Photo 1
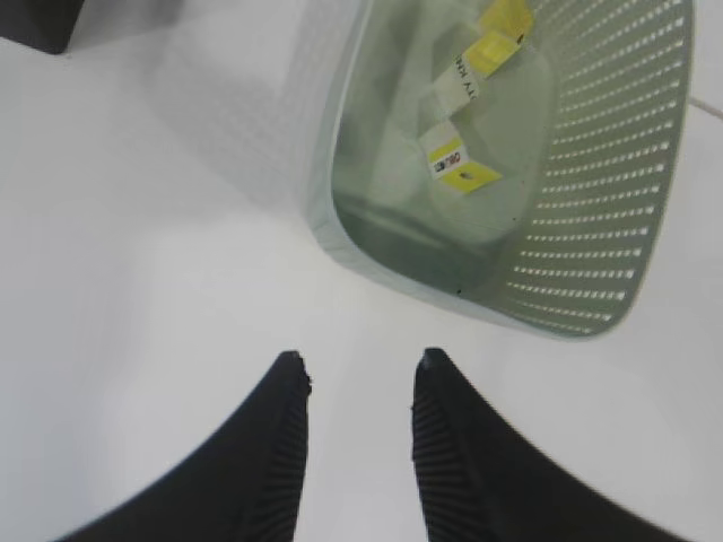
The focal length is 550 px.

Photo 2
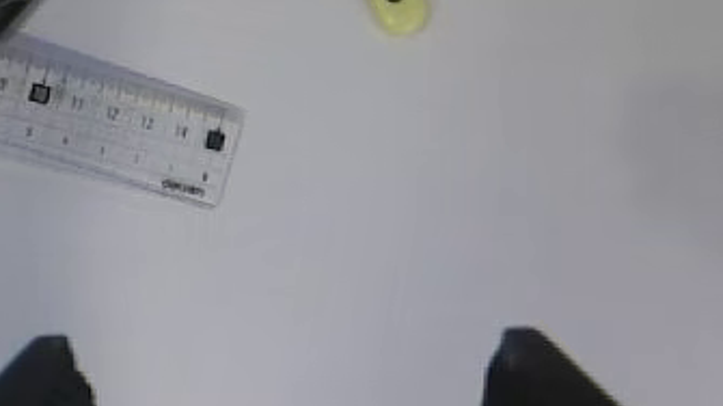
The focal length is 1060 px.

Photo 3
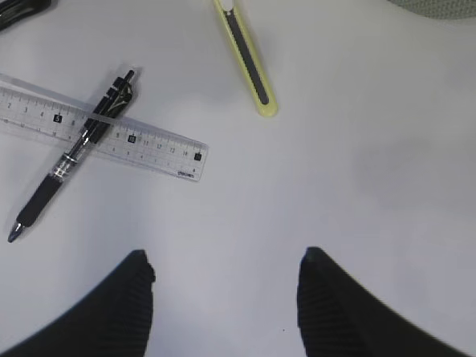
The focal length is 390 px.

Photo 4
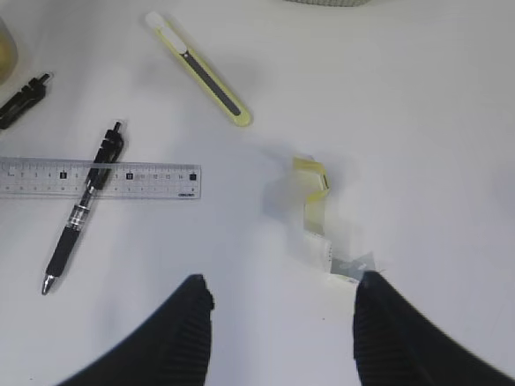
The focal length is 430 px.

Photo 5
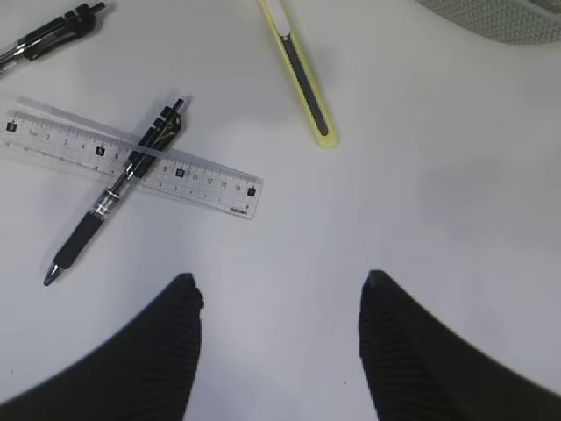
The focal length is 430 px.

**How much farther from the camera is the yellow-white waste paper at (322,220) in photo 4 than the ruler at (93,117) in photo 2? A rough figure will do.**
65 millimetres

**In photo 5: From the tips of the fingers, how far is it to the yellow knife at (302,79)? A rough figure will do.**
201 millimetres

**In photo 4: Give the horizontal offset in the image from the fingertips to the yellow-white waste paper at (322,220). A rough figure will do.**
right 39 millimetres

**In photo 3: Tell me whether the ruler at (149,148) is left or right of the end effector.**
left

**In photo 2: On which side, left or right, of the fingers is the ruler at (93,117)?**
left

